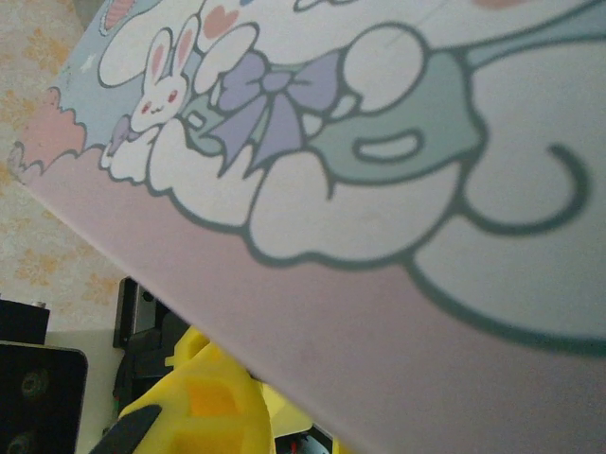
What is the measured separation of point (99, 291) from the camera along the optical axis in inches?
23.73

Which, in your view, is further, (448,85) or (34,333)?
(34,333)

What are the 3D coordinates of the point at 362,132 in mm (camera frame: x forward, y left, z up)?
(45, -7, 11)

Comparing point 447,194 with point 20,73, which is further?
point 20,73

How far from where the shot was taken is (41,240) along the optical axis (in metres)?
0.543

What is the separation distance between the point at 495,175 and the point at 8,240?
2.140 feet

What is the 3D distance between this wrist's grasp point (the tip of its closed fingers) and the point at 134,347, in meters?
0.101

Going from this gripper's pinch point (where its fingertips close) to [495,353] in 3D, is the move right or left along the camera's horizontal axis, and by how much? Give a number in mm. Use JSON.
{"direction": "right", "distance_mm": 17}

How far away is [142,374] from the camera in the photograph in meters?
0.151

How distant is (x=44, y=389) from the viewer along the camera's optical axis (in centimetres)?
12.0

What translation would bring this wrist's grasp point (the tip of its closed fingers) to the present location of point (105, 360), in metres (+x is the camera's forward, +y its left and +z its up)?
(0.067, 0.088, -0.025)

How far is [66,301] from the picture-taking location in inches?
22.55

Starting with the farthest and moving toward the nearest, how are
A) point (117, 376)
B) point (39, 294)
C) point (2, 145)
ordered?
1. point (39, 294)
2. point (2, 145)
3. point (117, 376)

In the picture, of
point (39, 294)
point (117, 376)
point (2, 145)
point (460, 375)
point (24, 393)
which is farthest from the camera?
point (39, 294)

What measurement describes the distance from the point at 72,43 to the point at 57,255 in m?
0.317

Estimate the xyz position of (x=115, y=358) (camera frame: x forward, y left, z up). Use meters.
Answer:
(0.165, 0.086, -0.061)

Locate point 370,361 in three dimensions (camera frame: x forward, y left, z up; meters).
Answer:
(0.038, -0.007, -0.014)

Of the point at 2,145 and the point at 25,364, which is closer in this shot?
the point at 25,364

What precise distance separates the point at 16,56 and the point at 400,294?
25.91 inches

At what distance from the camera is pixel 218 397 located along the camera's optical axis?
0.067 metres

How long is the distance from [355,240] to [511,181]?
1.7cm

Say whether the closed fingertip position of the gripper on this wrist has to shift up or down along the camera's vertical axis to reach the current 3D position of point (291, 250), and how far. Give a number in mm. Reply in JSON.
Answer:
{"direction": "up", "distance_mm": 32}

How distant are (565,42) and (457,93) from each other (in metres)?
0.011

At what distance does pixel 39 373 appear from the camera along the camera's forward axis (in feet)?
0.392

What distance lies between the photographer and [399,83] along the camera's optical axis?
1.77 inches

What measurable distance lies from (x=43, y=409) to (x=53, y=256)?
0.529 meters

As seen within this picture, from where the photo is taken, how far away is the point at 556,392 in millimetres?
30
